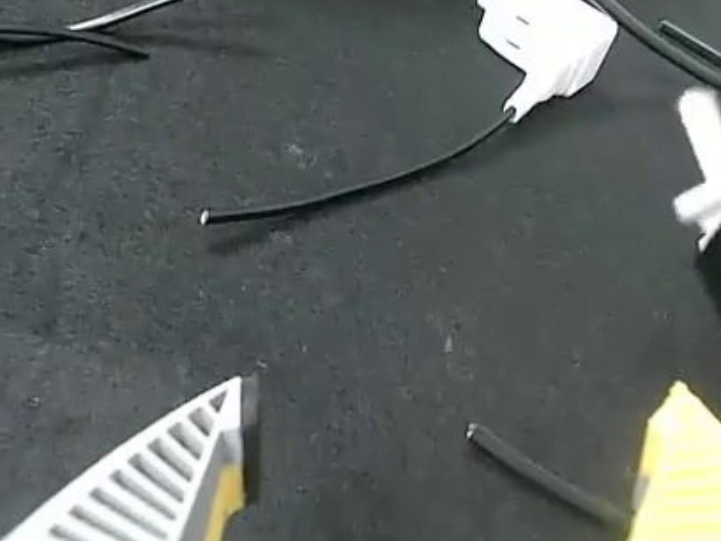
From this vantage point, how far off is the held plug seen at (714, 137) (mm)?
136 millimeters
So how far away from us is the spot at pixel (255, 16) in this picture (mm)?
311 millimeters
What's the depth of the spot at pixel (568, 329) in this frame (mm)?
250 millimeters
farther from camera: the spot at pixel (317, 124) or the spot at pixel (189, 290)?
the spot at pixel (317, 124)
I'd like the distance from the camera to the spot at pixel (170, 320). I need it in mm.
218 millimeters
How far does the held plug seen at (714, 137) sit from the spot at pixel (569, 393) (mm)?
115 millimeters
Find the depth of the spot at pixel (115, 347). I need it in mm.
209 millimeters
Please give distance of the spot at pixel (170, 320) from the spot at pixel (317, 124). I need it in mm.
98 millimeters
